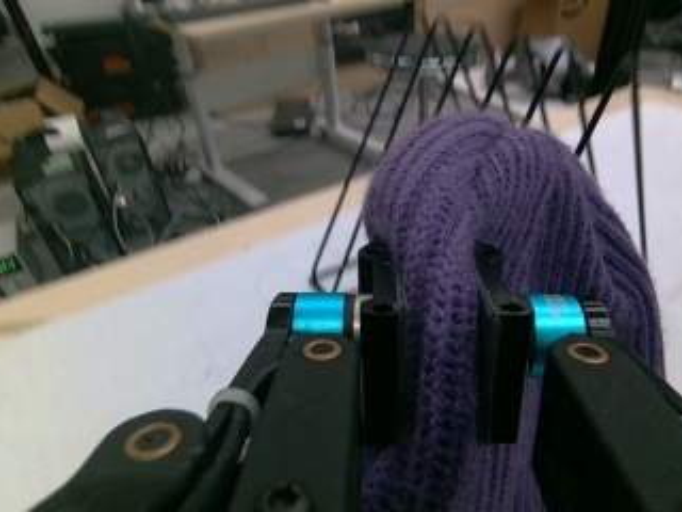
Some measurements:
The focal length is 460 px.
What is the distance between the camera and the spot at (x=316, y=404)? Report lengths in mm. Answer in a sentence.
From the lens, the spot at (x=316, y=404) is about 61 millimetres away.
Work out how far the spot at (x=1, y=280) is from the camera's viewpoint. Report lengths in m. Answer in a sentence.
The depth of the spot at (x=1, y=280) is 1.404 metres.
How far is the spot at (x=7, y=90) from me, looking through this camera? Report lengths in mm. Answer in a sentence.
Along the camera's viewing axis, the spot at (x=7, y=90) is 2251 millimetres out.
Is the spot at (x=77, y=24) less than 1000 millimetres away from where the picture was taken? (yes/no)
no
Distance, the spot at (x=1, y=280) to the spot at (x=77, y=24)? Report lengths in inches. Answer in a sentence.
The vector from the spot at (x=1, y=280) to the spot at (x=77, y=24) has a length of 60.7 inches.
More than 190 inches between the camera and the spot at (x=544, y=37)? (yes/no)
no
